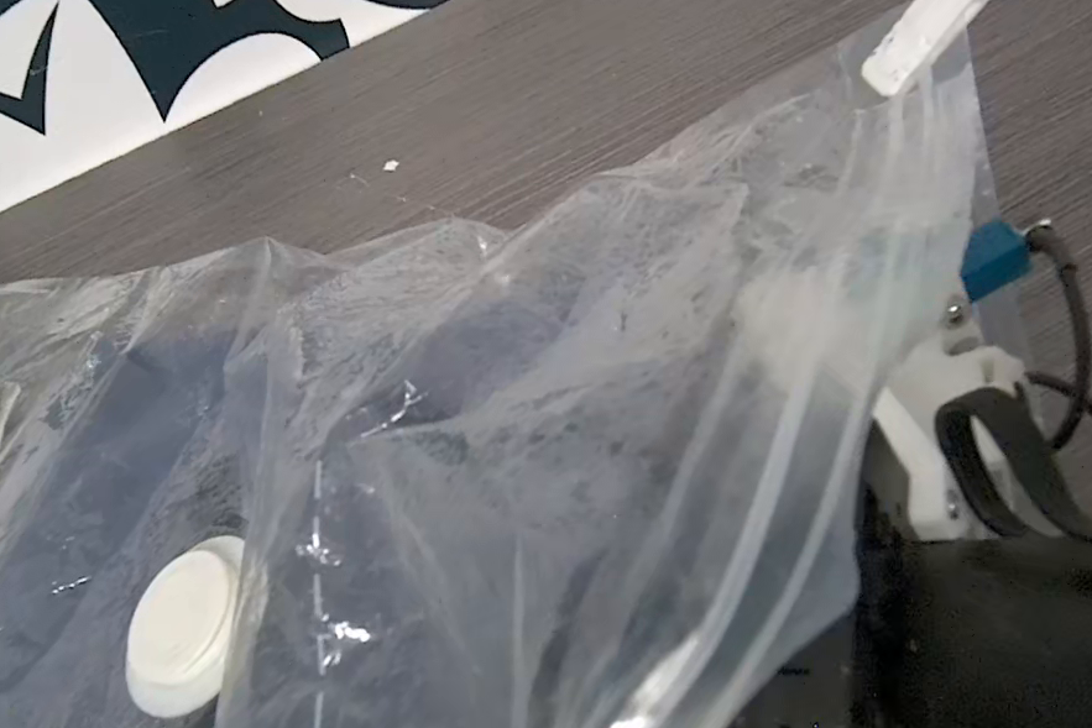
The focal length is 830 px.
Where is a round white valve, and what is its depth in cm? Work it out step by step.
Pixel: (183, 624)
Endpoints: (170, 717), (191, 549)
Apparent size = sqrt((191 - 170)^2 + (717 - 549)^2) = 169 px
Physical size ≈ 4.8 cm
Depth = focal length * physical size / apparent size = 830 * 4.8 / 169 = 23.6 cm
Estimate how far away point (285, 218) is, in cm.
41.7
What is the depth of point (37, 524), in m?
0.312
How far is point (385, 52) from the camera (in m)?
0.486
